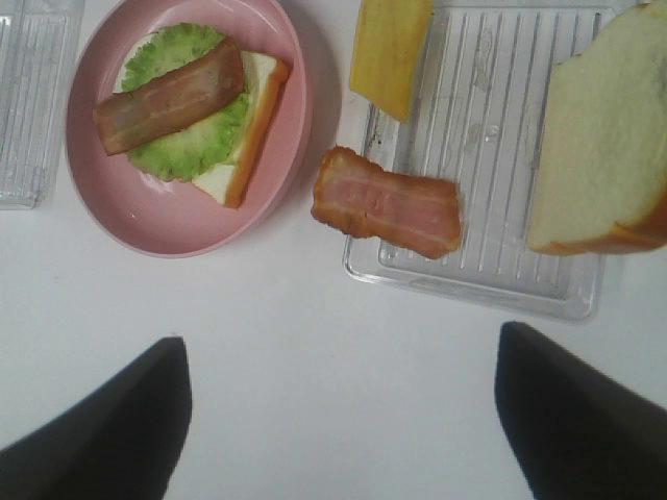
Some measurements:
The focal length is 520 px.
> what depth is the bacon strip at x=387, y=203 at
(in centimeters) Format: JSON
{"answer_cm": 30.4}
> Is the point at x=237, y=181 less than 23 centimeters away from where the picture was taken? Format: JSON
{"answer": false}
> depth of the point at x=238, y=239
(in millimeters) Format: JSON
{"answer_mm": 378}
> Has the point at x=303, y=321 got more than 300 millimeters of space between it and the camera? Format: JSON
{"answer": true}
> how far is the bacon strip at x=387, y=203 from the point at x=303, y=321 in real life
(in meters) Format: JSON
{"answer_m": 0.107}
